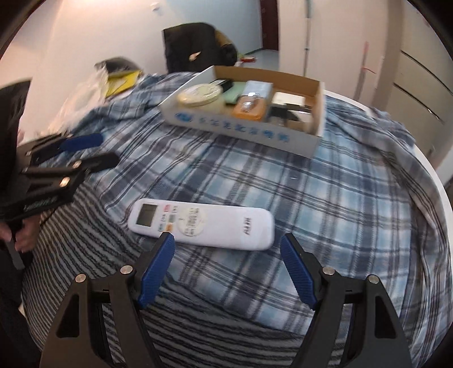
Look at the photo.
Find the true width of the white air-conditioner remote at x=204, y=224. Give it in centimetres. 3.9 centimetres
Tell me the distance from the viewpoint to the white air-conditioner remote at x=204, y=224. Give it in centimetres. 15.1 centimetres
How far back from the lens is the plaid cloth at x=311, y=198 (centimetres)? 17.1 centimetres
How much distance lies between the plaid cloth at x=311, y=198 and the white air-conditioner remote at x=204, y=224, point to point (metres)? 0.115 metres
